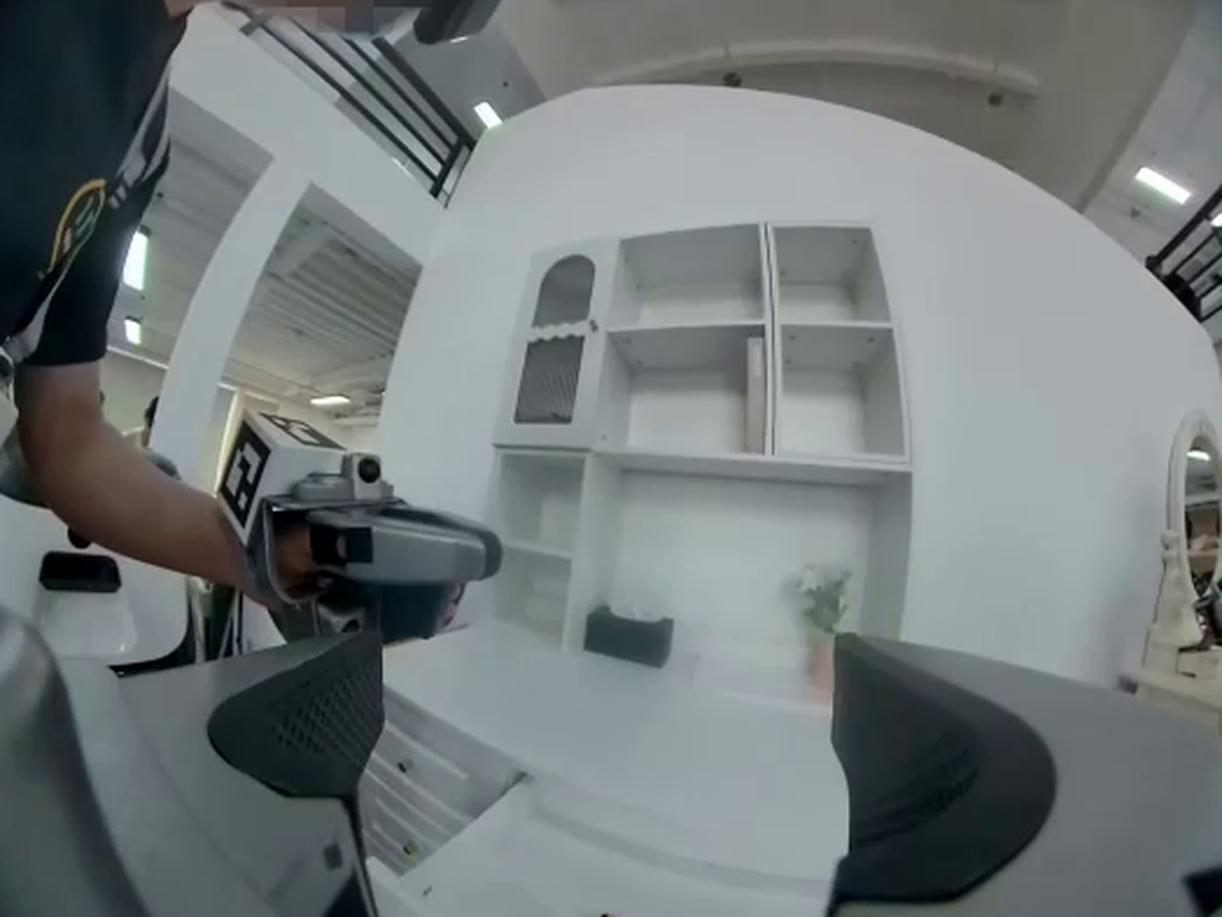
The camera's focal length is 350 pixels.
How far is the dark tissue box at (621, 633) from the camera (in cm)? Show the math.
True span ≈ 21.2 cm
Opposite edges: (586, 626), (671, 644)
Span in pixels = √((671 − 586)² + (644 − 626)²) = 87 px
Distance = focal length × true span ÷ span in pixels = 350 × 21.2 ÷ 87 = 85.3 cm
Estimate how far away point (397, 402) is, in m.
1.498
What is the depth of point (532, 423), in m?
0.885
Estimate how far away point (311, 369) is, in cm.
354.2
